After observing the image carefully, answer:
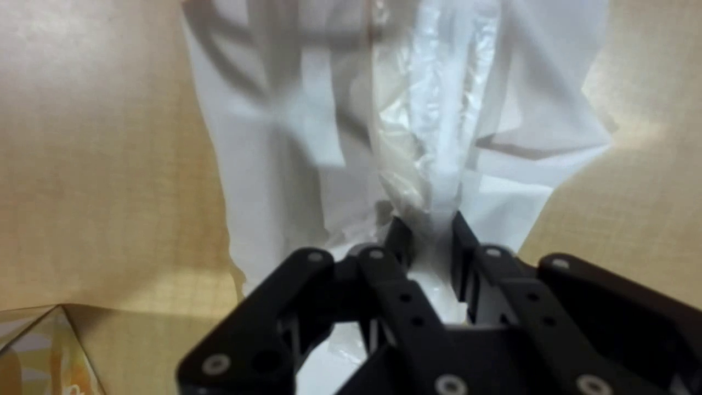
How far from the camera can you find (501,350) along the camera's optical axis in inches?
3.49

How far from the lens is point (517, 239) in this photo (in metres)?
0.183

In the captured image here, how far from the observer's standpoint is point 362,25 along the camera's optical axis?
0.145m

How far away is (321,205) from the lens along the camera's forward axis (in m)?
0.173

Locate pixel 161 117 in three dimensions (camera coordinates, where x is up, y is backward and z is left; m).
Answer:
(0.031, -0.156, 0.075)

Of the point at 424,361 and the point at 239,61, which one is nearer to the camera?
the point at 424,361

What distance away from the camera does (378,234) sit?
0.561 ft

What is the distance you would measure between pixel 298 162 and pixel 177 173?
5.0 cm

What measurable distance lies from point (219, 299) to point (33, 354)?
2.94 inches

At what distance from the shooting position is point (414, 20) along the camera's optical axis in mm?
139

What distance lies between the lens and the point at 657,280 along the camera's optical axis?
0.197 m

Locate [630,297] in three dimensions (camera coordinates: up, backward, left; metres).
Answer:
(-0.026, -0.104, -0.072)

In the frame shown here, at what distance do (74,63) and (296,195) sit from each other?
0.095 m

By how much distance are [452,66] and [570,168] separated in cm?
7.0

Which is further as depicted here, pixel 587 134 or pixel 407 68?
pixel 587 134

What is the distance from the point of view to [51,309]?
18.2 cm

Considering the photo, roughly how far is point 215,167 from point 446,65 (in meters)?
0.099

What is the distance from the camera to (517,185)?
170 mm

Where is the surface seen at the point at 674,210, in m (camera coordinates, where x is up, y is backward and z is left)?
(-0.005, -0.183, -0.146)

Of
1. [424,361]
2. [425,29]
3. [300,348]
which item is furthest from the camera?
[425,29]

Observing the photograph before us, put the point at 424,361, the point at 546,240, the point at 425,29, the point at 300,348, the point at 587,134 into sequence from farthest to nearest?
1. the point at 546,240
2. the point at 587,134
3. the point at 425,29
4. the point at 300,348
5. the point at 424,361

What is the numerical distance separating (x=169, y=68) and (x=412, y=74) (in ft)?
0.295

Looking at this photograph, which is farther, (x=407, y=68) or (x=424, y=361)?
(x=407, y=68)
